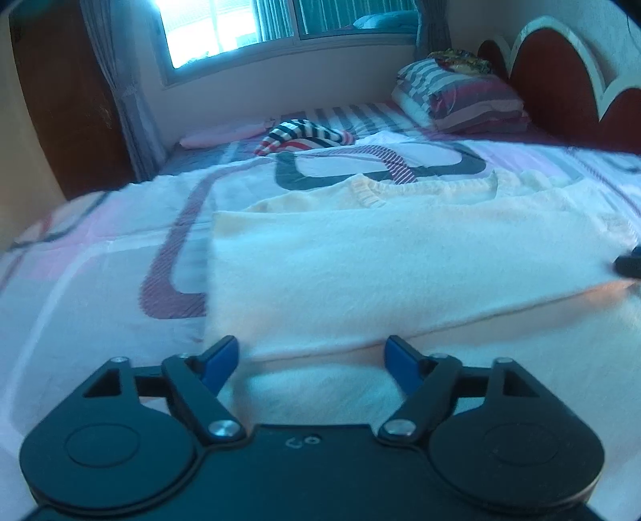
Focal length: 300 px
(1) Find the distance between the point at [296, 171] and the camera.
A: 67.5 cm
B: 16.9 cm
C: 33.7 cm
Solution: C
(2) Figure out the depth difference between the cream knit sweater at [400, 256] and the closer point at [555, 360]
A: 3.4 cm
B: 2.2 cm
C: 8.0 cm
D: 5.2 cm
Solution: C
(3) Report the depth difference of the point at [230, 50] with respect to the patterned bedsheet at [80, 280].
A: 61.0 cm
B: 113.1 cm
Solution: B
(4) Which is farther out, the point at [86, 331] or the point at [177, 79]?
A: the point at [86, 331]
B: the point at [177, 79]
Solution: B
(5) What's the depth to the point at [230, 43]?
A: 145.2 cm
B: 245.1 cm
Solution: A
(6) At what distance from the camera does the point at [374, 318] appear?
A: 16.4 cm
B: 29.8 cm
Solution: A
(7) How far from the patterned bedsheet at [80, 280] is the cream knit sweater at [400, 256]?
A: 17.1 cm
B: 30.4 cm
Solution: B
